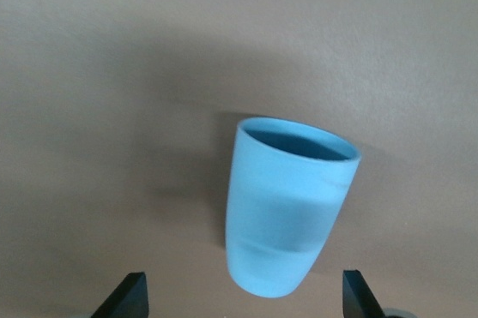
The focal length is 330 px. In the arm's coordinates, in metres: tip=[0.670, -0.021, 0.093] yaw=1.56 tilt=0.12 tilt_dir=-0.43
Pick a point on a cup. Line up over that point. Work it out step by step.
Cup: pixel (287, 207)
Where the gripper would land: (251, 244)
Error right in the image ≈ 0.021 m
Error up in the image ≈ 0.026 m
Image right, in the arm's axes = (cos(yaw), sin(yaw)) = (cos(1.56), sin(1.56)) = (0.011, 1.000)
Image up, in the arm's axes = (-sin(yaw), cos(yaw)) = (-1.000, 0.011)
Move = error right * image right + error up * image up = 0.021 * (0.011, 1.000) + 0.026 * (-1.000, 0.011) = (-0.026, 0.021) m
Target = tip + move = (0.670, -0.021) + (-0.026, 0.021) = (0.644, 0.000) m
Distance to move = sqrt((-0.026)^2 + 0.021^2) = 0.033 m
Lined up to begin with (within 0.02 m)? 0.033 >= 0.02, so no
